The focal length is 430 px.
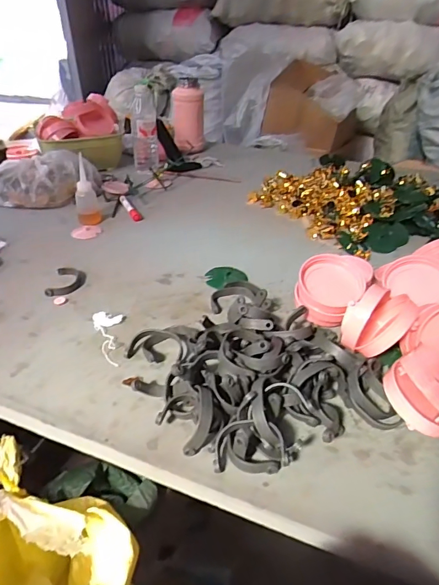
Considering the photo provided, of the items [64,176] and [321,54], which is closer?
[64,176]

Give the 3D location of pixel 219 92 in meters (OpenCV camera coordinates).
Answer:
(0.002, -1.215, 2.599)

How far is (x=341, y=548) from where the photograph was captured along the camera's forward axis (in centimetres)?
40.4

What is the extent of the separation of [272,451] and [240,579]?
686 mm

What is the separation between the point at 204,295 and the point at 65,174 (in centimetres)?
53.5

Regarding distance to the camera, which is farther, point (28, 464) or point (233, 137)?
point (233, 137)

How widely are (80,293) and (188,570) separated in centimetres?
75.0

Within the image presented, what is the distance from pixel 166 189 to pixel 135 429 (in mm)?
750

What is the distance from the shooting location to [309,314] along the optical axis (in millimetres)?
658

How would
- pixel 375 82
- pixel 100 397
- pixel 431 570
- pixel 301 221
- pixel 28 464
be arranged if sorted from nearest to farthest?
1. pixel 431 570
2. pixel 100 397
3. pixel 301 221
4. pixel 28 464
5. pixel 375 82

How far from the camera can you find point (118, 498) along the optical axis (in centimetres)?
111.8

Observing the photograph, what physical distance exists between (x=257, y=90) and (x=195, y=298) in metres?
2.169

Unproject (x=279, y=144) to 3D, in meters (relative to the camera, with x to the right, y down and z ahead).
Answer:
(0.229, -0.561, 1.621)

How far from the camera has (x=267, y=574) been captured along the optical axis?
0.933 m

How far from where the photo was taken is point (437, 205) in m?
0.959

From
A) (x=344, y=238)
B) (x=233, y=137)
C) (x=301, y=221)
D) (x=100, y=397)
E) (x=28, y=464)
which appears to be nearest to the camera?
(x=100, y=397)

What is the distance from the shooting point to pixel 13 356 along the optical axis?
605 millimetres

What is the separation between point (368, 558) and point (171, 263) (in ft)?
1.877

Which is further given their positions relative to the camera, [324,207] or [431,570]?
[324,207]

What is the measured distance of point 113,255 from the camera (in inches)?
32.87

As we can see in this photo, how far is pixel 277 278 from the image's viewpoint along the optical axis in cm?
77.7

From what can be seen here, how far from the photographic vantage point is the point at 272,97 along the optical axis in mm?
2401

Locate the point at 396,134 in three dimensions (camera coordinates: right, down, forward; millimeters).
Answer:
(960, -861, 2321)
